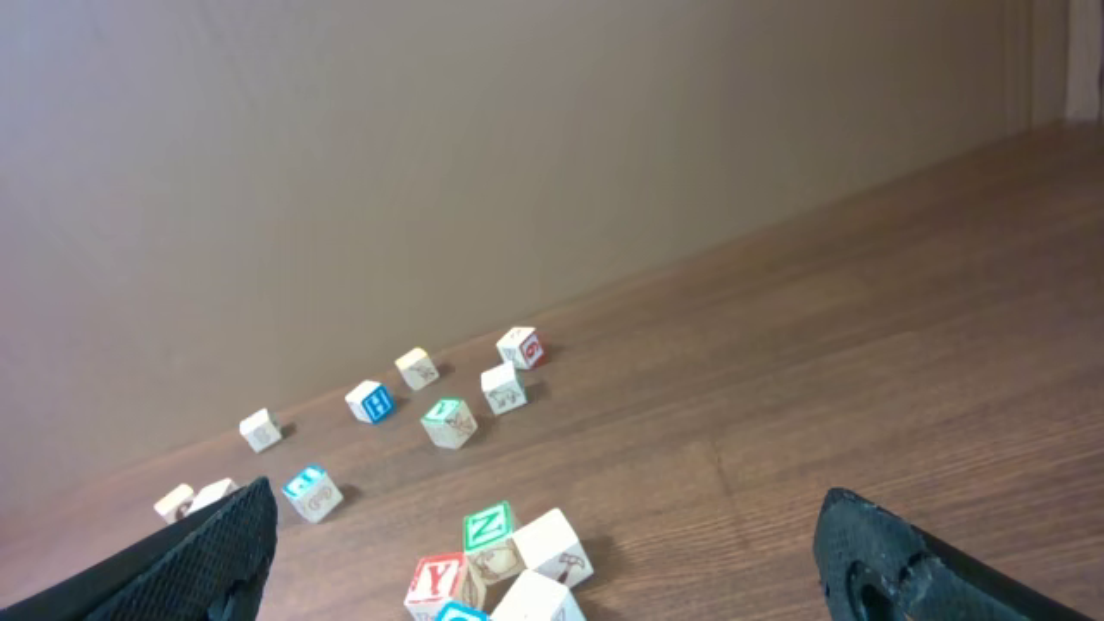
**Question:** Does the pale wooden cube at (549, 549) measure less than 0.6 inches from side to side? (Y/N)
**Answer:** N.

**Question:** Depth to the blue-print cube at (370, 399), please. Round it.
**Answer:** 22 inches.

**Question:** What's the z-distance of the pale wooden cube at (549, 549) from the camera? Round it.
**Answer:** 12 inches.

